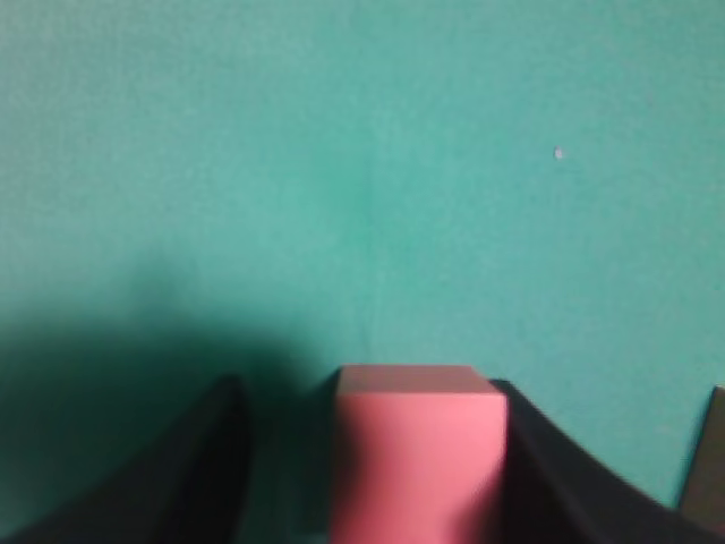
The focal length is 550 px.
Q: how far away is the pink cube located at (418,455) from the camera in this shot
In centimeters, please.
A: approx. 9.5 cm
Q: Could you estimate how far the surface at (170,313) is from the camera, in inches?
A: approx. 5.0 in
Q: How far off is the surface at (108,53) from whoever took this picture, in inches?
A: approx. 5.1 in
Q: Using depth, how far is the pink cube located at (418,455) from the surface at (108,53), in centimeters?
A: approx. 11.1 cm
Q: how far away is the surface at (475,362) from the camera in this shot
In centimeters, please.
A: approx. 12.8 cm
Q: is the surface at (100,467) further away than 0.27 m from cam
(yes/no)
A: no
